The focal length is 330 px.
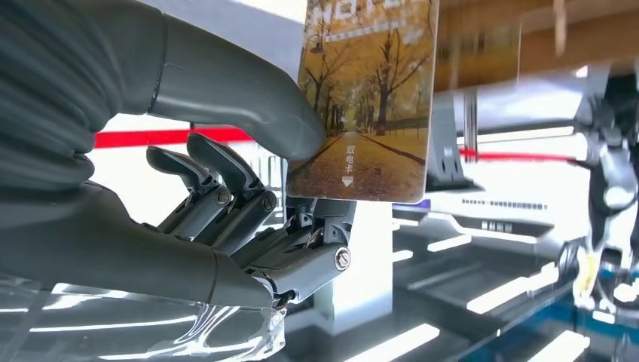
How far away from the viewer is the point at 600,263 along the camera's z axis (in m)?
1.55

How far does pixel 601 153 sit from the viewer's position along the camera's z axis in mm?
1461

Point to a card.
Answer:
[365,99]

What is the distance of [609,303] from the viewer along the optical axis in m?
1.67

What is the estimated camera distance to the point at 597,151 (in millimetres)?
1480

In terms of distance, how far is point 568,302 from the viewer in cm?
396.9

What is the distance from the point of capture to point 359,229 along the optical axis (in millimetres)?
3756

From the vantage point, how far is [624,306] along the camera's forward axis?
1.63m

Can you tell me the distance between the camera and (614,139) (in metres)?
1.44
